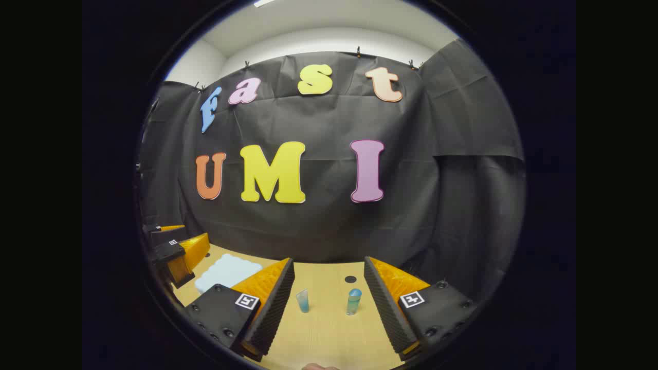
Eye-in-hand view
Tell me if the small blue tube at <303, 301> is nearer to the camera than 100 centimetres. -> yes
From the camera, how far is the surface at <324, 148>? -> 75.8 centimetres
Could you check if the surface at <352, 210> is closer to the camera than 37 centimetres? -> no
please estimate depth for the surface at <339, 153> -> 75.9 centimetres
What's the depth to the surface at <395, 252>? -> 85.7 centimetres
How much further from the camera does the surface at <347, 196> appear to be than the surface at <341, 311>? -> 28.2 centimetres
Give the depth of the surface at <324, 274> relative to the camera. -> 78.2 centimetres
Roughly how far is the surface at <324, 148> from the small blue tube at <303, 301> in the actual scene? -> 73.7 centimetres
